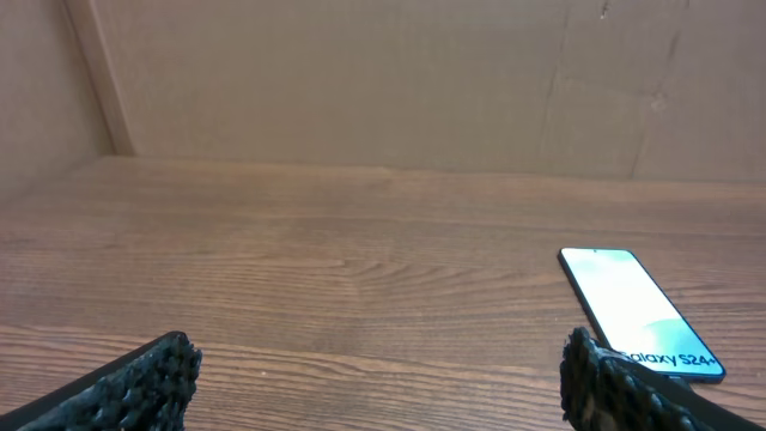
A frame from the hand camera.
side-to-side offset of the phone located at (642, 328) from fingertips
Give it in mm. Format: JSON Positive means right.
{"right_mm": 213}
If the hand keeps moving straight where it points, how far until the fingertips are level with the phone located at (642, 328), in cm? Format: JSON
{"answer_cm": 17.4}
